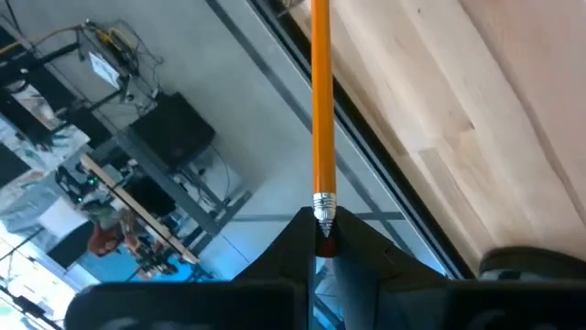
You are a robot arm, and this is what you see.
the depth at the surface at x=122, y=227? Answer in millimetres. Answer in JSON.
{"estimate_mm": 2784}
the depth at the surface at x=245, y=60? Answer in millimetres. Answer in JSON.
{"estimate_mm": 1702}
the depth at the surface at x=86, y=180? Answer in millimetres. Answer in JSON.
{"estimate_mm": 2351}
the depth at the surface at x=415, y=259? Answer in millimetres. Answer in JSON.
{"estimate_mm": 66}
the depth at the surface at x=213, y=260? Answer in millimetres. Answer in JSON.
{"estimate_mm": 3653}
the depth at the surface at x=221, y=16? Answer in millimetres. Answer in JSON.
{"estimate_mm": 1574}
